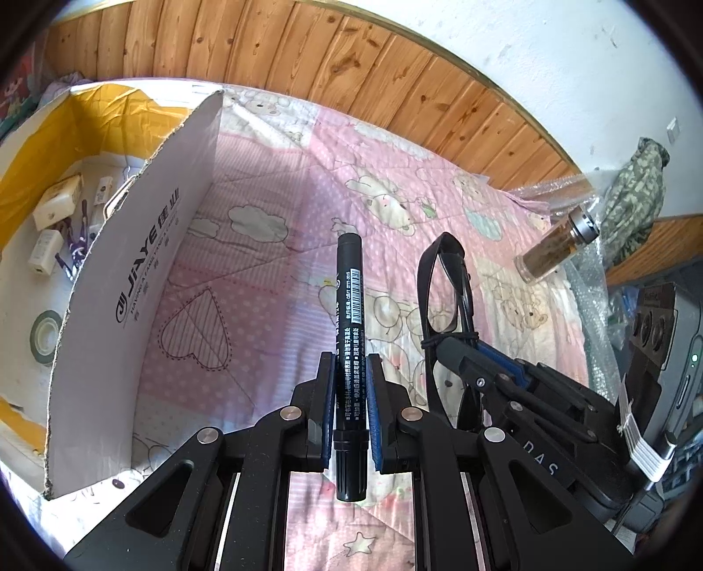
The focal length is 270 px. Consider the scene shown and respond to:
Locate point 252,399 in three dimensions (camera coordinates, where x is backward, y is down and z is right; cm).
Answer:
(-18.8, 8.4, -7.3)

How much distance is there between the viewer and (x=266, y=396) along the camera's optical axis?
0.634ft

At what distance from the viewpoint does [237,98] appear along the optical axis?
0.378 m

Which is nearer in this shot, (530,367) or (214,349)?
(530,367)

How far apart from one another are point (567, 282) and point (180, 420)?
0.817 m

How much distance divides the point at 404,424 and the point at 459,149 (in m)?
0.652

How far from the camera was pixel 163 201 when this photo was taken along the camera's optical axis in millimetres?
142

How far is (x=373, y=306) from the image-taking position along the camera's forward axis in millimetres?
274

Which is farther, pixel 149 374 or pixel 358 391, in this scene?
pixel 149 374

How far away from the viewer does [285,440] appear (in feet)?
0.232

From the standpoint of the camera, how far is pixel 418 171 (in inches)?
18.29

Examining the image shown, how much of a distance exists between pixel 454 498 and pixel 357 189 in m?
0.366

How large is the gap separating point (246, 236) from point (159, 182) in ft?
0.422

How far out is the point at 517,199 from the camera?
2.073 feet

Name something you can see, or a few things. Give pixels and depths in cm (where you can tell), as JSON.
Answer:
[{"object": "tape roll", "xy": [44, 334]}, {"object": "glass jar", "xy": [554, 251]}, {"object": "open box", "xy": [132, 281], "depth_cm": 12.4}, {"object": "camouflage cloth", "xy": [633, 193]}, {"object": "black marker pen", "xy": [348, 308], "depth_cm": 12.8}]

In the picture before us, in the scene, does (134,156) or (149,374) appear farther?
(134,156)

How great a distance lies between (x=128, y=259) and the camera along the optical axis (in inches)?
4.49

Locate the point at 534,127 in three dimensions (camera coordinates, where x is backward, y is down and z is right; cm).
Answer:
(-44.7, -39.4, 44.9)
